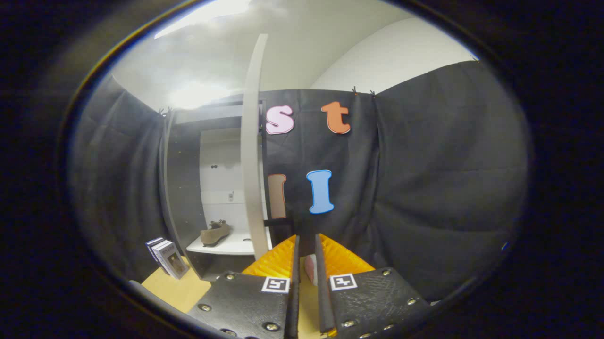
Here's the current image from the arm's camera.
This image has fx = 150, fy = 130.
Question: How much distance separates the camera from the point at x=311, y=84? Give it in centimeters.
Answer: 200.3 centimeters

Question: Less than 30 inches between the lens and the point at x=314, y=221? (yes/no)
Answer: no

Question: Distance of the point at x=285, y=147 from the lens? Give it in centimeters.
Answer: 91.4 centimeters

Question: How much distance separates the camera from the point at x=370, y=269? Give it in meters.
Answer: 0.078 meters

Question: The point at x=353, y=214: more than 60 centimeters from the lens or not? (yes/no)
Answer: yes

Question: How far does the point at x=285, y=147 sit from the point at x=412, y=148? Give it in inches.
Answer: 28.6 inches

